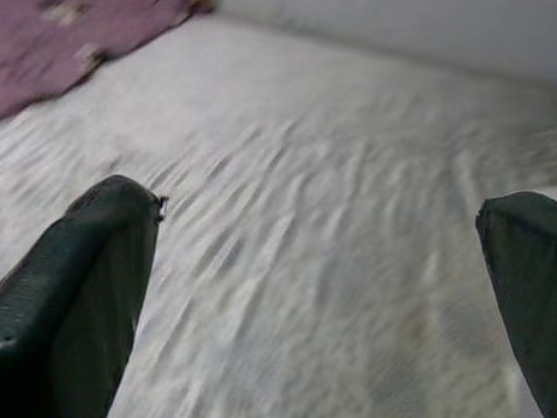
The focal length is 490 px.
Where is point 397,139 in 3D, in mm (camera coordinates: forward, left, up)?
(968, -237, 137)

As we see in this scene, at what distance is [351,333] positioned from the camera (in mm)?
562

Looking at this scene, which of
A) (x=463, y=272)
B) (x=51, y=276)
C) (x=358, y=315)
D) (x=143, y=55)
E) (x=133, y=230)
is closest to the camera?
(x=51, y=276)

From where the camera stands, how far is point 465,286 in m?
0.65

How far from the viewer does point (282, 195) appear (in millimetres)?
762

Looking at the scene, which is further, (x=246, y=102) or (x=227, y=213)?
(x=246, y=102)

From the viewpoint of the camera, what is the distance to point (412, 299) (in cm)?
62.0

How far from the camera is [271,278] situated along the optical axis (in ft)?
2.01

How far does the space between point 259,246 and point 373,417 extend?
25.8cm

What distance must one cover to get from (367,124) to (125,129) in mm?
481

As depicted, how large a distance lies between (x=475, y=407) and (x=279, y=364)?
0.673 ft

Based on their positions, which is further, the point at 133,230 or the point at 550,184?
the point at 550,184

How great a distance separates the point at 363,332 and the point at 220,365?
0.17 meters

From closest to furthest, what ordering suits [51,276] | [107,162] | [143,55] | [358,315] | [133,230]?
[51,276]
[133,230]
[358,315]
[107,162]
[143,55]

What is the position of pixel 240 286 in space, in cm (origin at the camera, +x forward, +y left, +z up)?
(59.3, 4.5, -9.2)

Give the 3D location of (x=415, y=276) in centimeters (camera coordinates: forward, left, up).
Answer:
(65.4, -18.2, -9.0)

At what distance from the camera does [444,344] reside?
22.47 inches

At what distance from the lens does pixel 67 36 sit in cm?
114.5

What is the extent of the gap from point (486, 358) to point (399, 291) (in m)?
0.12

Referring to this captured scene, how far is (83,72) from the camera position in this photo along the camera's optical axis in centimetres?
100.8

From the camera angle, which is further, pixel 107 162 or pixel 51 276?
pixel 107 162

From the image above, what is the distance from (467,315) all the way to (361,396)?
0.20 m

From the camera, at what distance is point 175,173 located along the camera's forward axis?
769mm
